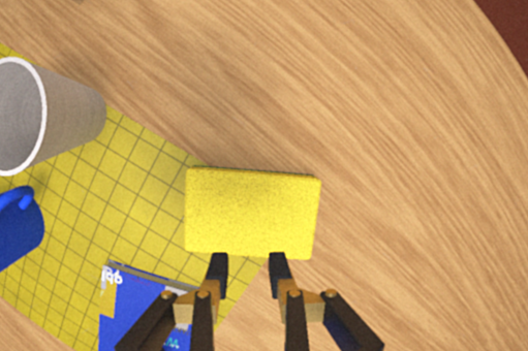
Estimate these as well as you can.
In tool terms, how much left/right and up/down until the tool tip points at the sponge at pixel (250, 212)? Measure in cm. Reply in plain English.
Needs 0.2cm right and 0.2cm up to point at the sponge at pixel (250, 212).

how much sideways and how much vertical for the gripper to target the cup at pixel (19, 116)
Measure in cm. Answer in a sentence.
19.0cm left and 9.2cm up should do it.

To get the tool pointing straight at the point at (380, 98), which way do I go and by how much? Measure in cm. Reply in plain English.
Needs 12.2cm right and 10.2cm up to point at the point at (380, 98).

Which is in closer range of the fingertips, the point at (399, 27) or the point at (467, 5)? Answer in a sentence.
The point at (399, 27) is closer.

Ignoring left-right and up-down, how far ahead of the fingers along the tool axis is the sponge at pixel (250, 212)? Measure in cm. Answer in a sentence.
It's 9.4cm.

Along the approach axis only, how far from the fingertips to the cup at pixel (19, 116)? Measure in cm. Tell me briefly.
Roughly 6.0cm.

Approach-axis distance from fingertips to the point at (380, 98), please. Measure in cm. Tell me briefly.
11.9cm forward.

